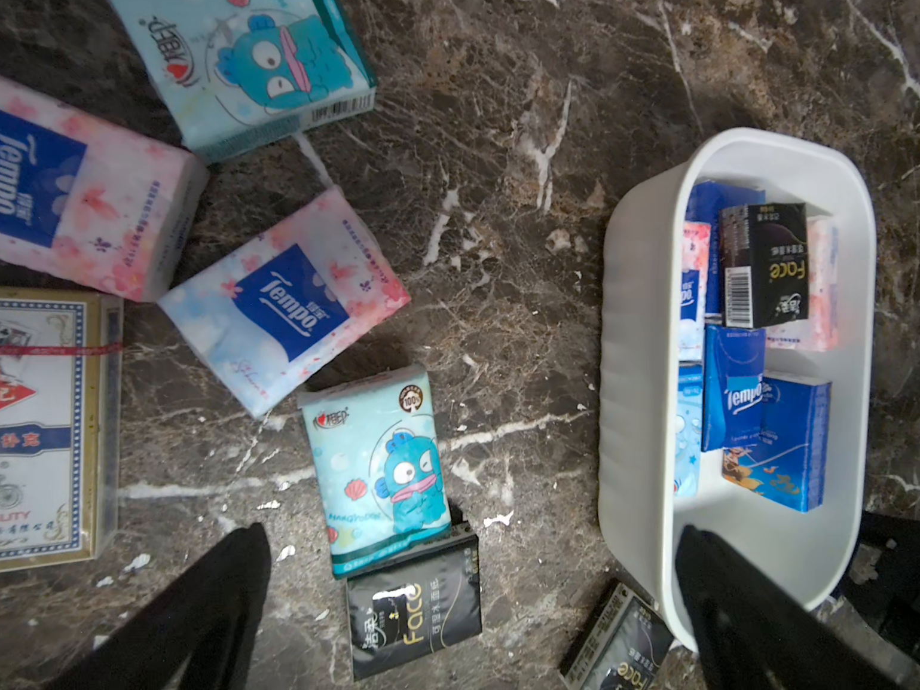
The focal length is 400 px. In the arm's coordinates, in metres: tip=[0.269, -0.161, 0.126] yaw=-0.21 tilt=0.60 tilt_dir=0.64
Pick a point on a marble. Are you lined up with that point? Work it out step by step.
Marble: at (558, 86)
Spot straight below the gripper: (402, 444)
Gap right in the image ≈ 0.095 m
Gap up in the image ≈ 0.169 m
Image right, in the arm's axes = (cos(yaw), sin(yaw)) = (cos(-0.21), sin(-0.21)) = (0.978, -0.208)
Image up, in the arm's axes = (-sin(yaw), cos(yaw)) = (0.208, 0.978)
Move = gap right * image right + gap up * image up = 0.095 * (0.978, -0.208) + 0.169 * (0.208, 0.978) = (0.128, 0.146) m
New position = tip + move = (0.269, -0.161) + (0.128, 0.146) = (0.397, -0.015) m
Length of the move = sqrt(0.128^2 + 0.146^2) = 0.194 m
Lined up (within 0.02 m)? 0.194 >= 0.02, so no
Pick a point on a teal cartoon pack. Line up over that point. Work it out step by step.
Teal cartoon pack: at (247, 43)
Spot straight below the gripper: (402, 444)
Gap right in the image ≈ -0.054 m
Gap up in the image ≈ 0.142 m
Image right, in the arm's axes = (cos(yaw), sin(yaw)) = (cos(-0.21), sin(-0.21)) = (0.978, -0.208)
Image up, in the arm's axes = (-sin(yaw), cos(yaw)) = (0.208, 0.978)
Move = gap right * image right + gap up * image up = -0.054 * (0.978, -0.208) + 0.142 * (0.208, 0.978) = (-0.023, 0.150) m
New position = tip + move = (0.269, -0.161) + (-0.023, 0.150) = (0.246, -0.011) m
Length of the move = sqrt((-0.023)^2 + 0.150^2) = 0.152 m
Lined up before moving (within 0.02 m)? 0.152 >= 0.02, so no
